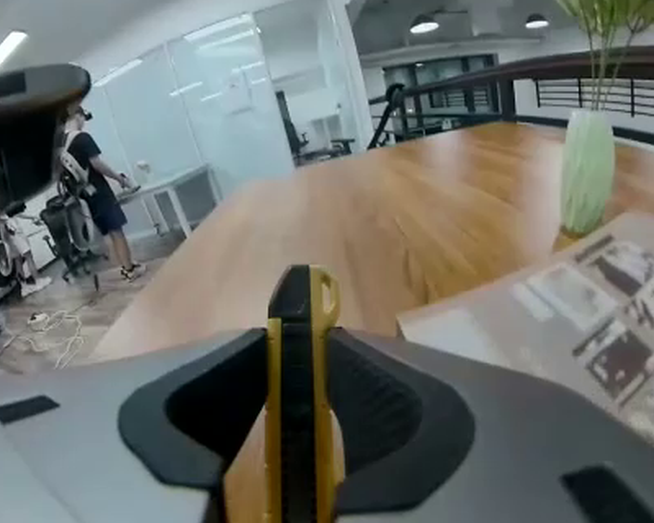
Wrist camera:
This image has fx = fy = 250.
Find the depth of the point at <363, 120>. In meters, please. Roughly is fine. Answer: 2.67 m.
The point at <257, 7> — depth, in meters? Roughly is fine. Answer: 1.80 m.
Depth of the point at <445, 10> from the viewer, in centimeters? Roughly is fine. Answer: 316 cm.
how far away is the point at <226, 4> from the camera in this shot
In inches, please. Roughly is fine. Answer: 67 in.
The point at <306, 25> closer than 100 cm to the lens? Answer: No.
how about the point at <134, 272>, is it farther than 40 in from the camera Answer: Yes.
